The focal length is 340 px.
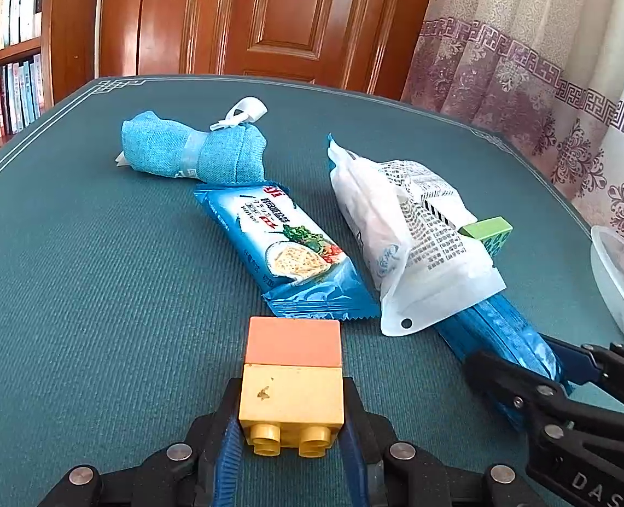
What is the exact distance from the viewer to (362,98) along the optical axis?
496 millimetres

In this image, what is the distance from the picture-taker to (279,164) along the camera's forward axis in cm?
26.7

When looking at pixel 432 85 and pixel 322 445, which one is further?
pixel 432 85

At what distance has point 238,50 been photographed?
0.74m

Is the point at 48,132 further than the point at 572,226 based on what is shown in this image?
No

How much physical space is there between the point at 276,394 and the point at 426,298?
9.3 cm

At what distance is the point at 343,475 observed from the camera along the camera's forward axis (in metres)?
0.10

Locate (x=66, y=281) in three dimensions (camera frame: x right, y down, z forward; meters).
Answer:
(-0.128, 0.010, 0.142)

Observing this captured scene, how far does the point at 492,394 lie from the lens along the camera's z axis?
0.13 metres

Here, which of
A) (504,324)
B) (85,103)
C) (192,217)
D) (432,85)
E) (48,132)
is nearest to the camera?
(504,324)

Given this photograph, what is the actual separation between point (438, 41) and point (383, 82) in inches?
11.09

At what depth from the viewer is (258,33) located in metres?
0.73

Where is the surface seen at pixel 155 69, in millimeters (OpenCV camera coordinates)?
(-398, -503, 727)

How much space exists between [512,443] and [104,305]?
0.693 ft

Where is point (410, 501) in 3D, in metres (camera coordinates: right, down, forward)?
(0.022, 0.052, 0.055)

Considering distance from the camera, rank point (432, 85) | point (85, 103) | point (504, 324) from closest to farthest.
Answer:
point (504, 324)
point (85, 103)
point (432, 85)

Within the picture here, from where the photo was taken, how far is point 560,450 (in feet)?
0.22

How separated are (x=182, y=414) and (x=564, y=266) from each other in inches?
13.55

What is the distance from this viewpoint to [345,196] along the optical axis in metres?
0.20

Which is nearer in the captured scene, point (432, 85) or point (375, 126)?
point (375, 126)

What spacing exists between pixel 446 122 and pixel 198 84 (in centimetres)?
40.6

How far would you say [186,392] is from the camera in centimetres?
11.7

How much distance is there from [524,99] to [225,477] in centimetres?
73.8
